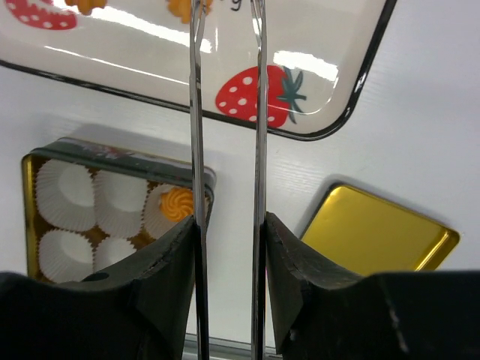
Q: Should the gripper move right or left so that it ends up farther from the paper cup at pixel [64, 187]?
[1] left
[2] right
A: [2]
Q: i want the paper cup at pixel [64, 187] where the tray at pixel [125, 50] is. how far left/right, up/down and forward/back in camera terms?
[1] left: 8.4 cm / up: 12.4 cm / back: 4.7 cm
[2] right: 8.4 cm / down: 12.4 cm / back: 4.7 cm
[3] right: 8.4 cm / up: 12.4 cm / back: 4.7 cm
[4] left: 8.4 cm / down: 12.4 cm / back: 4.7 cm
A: [3]
